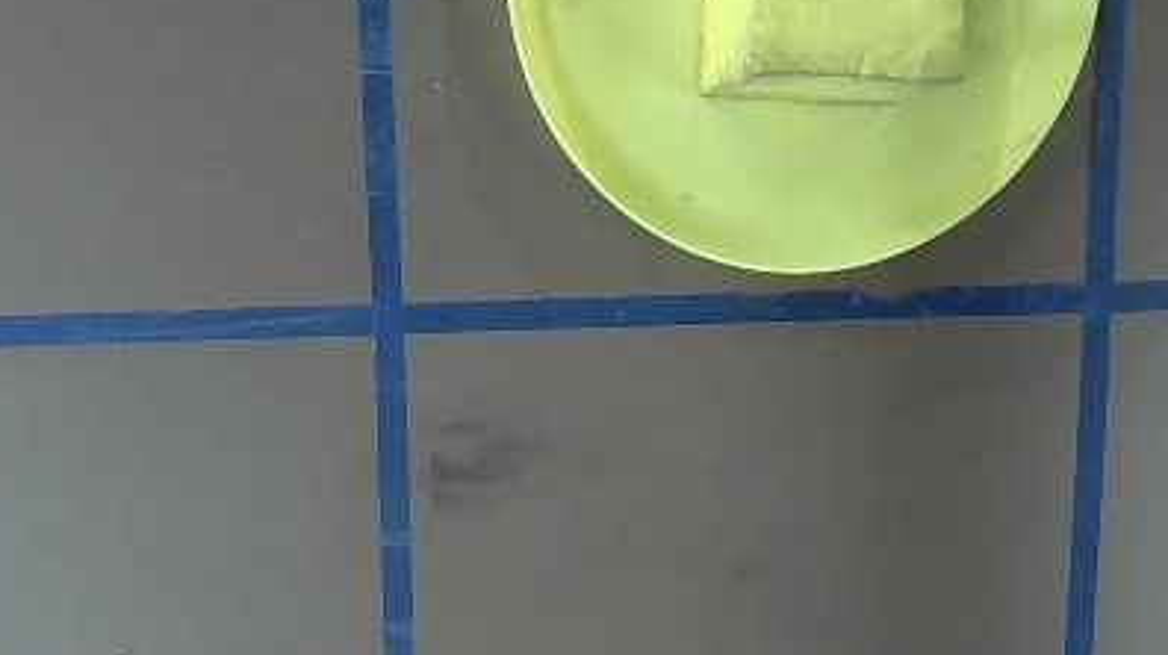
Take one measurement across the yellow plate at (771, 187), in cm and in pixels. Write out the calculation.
Actual size ≈ 17.9 cm
Edge pixels: (514, 32), (1089, 32)
Size in the image = 1089 − 514 = 575 px
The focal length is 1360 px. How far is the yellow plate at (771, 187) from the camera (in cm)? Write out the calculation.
Distance from the camera = focal length × actual size ÷ size in the image = 1360 × 17.9 ÷ 575 = 42.3 cm
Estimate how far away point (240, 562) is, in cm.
45.1
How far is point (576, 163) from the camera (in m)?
0.418
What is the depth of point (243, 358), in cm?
43.9
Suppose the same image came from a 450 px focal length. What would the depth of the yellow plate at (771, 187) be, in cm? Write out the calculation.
Distance from the camera = focal length × actual size ÷ size in the image = 450 × 17.9 ÷ 575 = 14.0 cm
